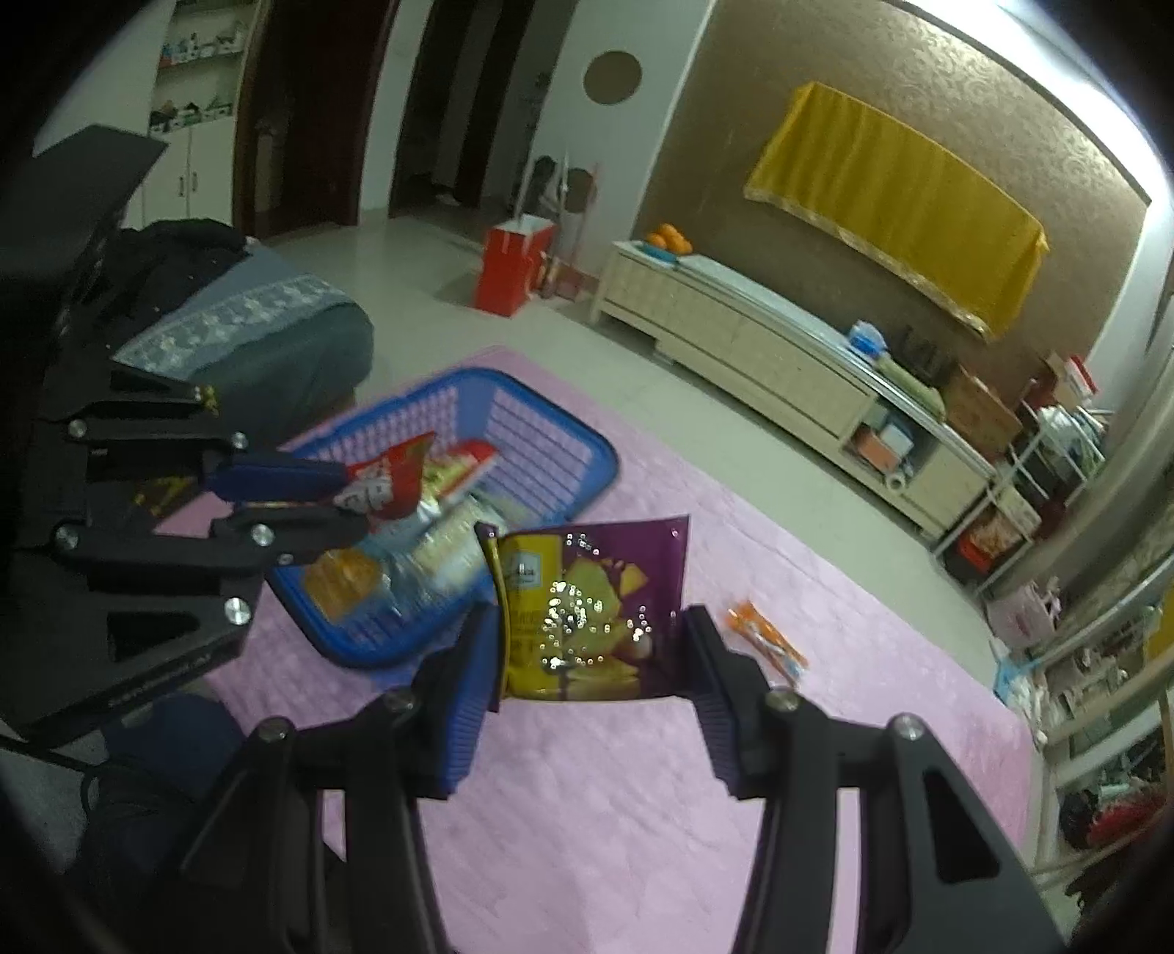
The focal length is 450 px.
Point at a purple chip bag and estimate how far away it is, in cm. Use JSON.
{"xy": [595, 602], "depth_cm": 11.9}
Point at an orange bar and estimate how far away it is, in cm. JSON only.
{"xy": [767, 635], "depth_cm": 39.4}
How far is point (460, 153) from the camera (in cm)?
265.9
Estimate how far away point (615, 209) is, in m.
1.749
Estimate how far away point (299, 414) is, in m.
0.653
